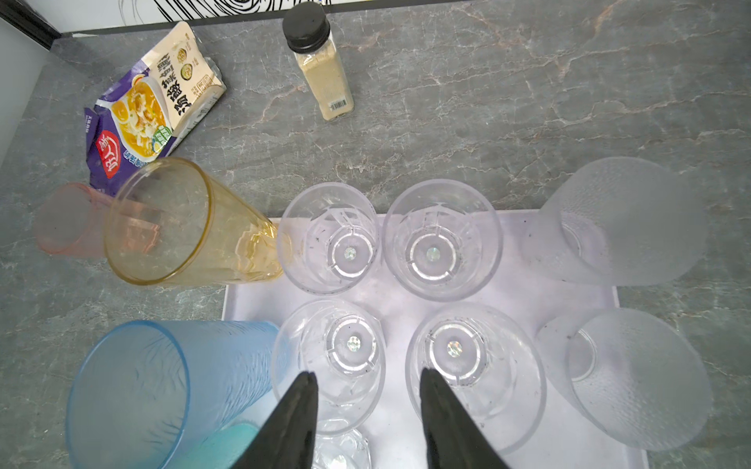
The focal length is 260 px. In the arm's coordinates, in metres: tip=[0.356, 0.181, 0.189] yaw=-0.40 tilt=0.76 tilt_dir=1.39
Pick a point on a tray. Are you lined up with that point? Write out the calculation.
Tray: at (567, 443)
Spot straight below the gripper: (401, 336)
Gap right in the picture ≈ 0.134 m
Gap up in the picture ≈ -0.079 m
Picture right, in the arm's axes = (cos(yaw), sin(yaw)) = (cos(-0.40), sin(-0.40)) = (0.921, -0.389)
Picture up, in the arm's axes = (-sin(yaw), cos(yaw)) = (0.389, 0.921)
Move = gap right × picture right + gap up × picture up = 0.134 × (0.921, -0.389) + (-0.079) × (0.389, 0.921) = (0.093, -0.125) m
New position = tip + move = (0.356, 0.181) + (0.093, -0.125) = (0.449, 0.056) m
Distance to move = √(0.093² + (-0.125)²) = 0.156 m
Lined up (within 0.02 m)? 0.156 ≥ 0.02, so no
